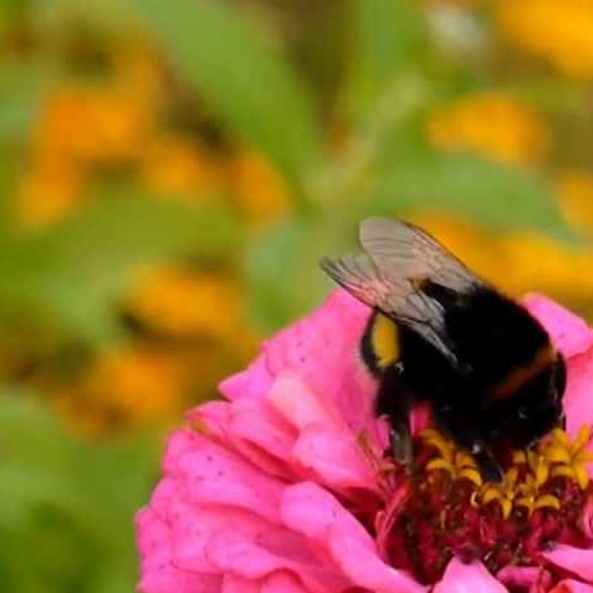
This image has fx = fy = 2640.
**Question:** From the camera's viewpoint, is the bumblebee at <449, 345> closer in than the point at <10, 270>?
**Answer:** Yes

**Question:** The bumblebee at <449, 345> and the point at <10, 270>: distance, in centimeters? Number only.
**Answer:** 12.8

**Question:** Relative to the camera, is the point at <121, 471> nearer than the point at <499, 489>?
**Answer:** No

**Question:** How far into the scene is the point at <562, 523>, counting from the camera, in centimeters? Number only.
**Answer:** 20.3

